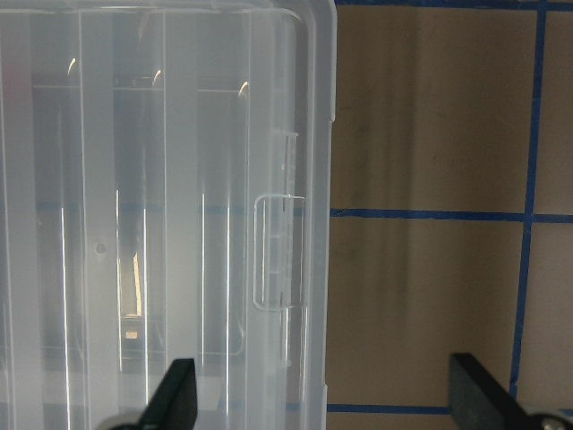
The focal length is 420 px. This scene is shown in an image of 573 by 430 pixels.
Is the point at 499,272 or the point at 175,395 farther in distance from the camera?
the point at 499,272

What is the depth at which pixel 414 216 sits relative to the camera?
1.593ft

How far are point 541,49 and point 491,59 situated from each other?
0.189 feet

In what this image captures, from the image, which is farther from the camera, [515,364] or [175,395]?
[515,364]

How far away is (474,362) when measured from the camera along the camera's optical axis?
136mm

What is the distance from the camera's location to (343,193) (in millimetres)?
483

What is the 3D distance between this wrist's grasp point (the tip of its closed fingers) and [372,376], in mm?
381

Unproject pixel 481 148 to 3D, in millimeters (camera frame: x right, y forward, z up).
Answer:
(221, 478, 77)

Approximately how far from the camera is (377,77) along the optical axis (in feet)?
1.541

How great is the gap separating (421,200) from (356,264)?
4.17 inches

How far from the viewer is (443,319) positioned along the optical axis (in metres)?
0.497

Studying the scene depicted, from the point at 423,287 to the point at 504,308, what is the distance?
0.100 meters

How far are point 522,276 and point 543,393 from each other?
0.150 m

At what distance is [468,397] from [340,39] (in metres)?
0.420

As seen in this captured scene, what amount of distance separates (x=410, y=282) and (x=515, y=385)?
18.3cm

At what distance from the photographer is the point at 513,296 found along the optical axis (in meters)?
0.493

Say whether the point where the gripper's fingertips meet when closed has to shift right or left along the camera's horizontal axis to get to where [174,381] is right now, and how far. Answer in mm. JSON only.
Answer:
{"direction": "left", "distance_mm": 47}

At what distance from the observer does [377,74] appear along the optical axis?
0.469m

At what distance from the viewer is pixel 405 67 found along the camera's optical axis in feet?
1.538

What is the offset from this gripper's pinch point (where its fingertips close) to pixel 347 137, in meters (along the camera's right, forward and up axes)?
(0.056, 0.316, 0.146)

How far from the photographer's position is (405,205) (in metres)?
0.484

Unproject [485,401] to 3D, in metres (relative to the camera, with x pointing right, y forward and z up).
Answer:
(0.056, 0.117, -0.053)

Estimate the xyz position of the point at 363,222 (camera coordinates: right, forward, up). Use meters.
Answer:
(0.088, 0.486, -0.009)

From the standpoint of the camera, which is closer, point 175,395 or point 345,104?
point 175,395

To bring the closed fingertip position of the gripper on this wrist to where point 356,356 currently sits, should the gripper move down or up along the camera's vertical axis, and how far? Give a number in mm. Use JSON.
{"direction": "down", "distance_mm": 112}
